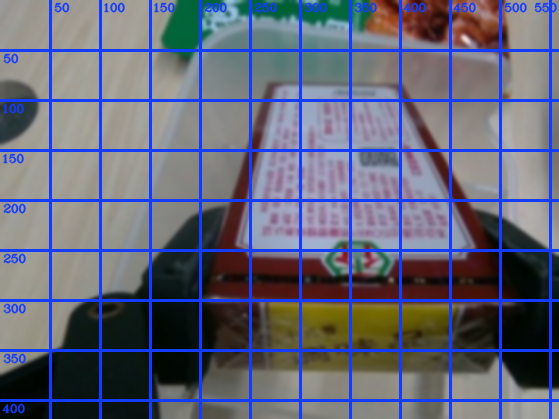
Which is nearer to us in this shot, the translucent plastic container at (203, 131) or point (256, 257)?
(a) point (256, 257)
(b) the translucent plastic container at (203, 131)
a
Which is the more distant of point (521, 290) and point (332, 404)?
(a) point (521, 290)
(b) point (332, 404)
b
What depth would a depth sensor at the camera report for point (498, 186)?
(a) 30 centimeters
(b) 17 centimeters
b
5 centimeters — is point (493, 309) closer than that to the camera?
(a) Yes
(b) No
b
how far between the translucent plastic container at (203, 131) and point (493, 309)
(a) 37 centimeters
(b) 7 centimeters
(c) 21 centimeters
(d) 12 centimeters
d
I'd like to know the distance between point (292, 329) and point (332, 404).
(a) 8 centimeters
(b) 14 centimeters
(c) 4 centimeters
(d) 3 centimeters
b
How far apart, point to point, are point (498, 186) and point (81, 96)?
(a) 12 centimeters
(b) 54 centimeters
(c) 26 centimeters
c
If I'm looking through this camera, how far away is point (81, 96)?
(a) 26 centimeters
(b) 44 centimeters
a
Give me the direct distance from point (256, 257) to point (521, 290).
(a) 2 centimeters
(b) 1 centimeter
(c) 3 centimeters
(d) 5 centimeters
d
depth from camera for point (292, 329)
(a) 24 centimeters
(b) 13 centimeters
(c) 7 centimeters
c
